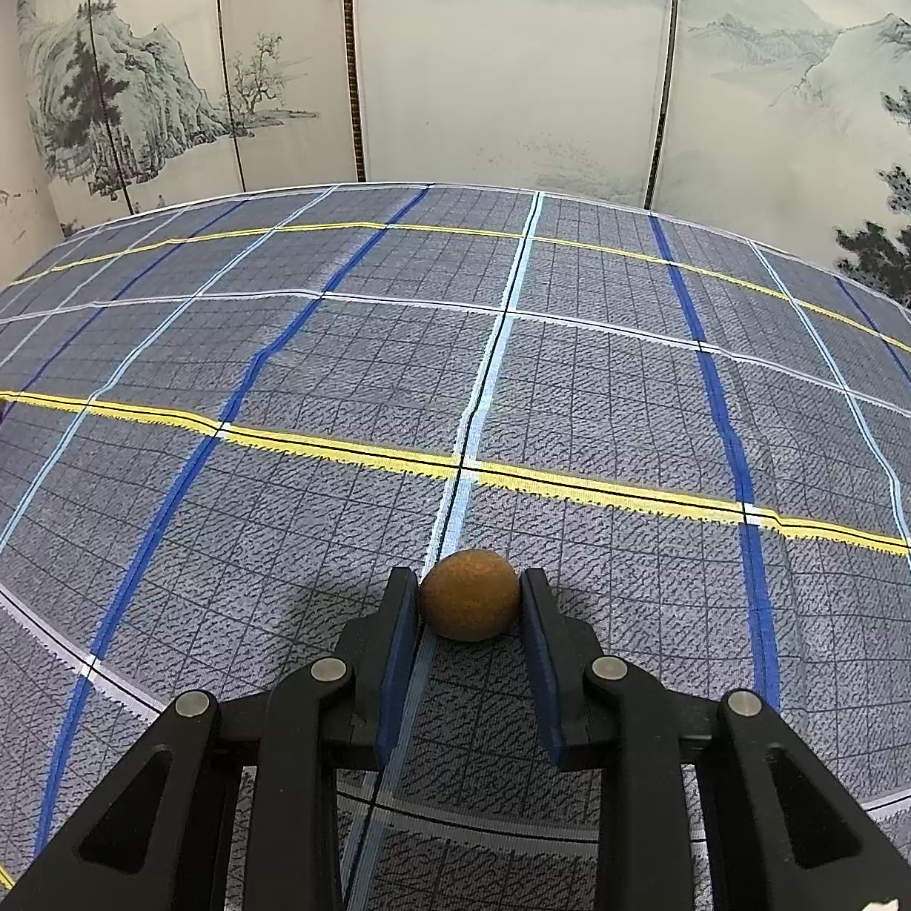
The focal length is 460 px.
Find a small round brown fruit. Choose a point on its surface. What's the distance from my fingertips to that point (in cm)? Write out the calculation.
Where the fingertips would meet: at (467, 592), depth ≈ 12.9 cm
Small round brown fruit: at (470, 590), depth ≈ 10.5 cm
Forward = object depth − fingertip depth = 10.5 − 12.9 = -2.4 cm
Right of the fingertips ≈ 0.0 cm
Down from the fingertips ≈ -0.7 cm
Total distance = √(forward² + right² + down²) = √((-2.4)² + 0.0² + (-0.7)²) = 2.5 cm
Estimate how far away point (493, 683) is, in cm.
11.1
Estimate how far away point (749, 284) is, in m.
0.27
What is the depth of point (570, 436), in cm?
16.7
